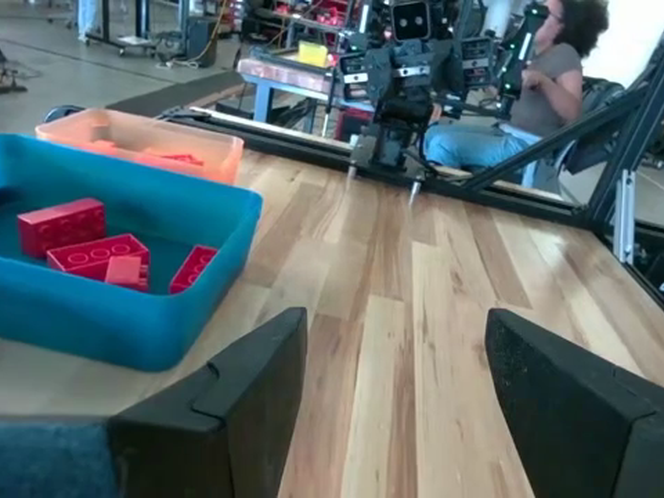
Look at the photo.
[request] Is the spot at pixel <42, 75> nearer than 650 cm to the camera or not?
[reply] yes
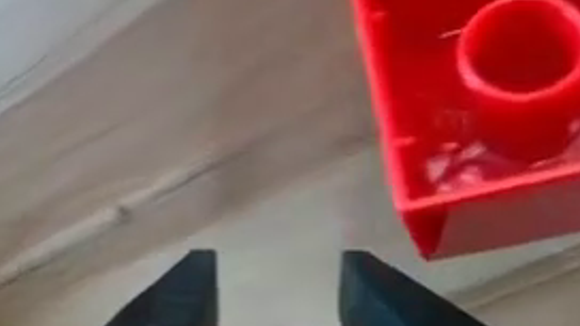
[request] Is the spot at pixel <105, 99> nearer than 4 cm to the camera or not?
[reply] no
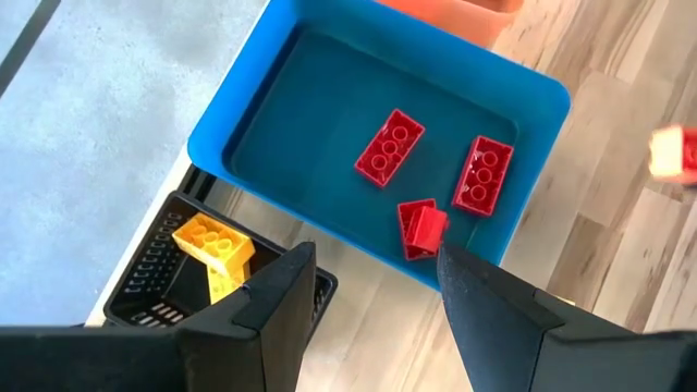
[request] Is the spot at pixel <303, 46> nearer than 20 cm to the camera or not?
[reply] no
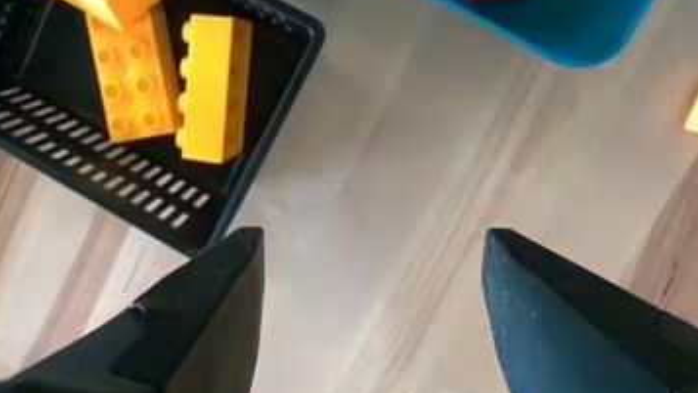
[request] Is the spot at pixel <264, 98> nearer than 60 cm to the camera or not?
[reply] yes
